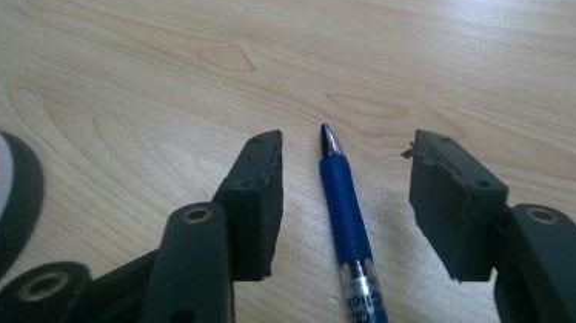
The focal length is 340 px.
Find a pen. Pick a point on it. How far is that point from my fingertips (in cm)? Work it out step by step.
Where the fingertips would meet: at (346, 157), depth ≈ 11.2 cm
Pen: at (367, 308), depth ≈ 10.3 cm
Ahead = object depth − fingertip depth = 10.3 − 11.2 = -0.9 cm
Right of the fingertips ≈ 0.6 cm
Down from the fingertips ≈ 4.6 cm
Distance = √(ahead² + right² + down²) = √((-0.9)² + 0.6² + 4.6²) = 4.7 cm
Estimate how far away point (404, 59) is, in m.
0.161
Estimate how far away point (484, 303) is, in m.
0.111
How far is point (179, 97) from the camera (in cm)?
15.4
